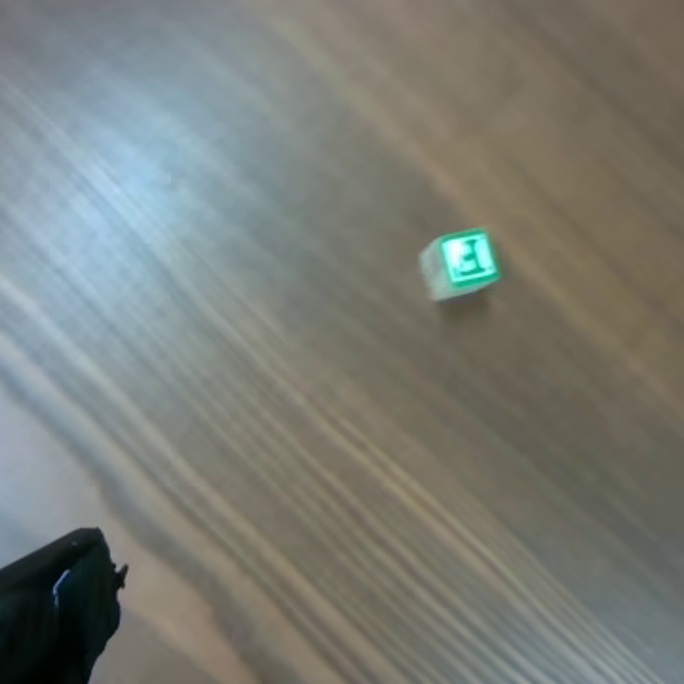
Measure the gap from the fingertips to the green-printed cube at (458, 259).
approx. 252 mm
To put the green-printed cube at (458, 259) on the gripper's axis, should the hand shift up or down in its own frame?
down
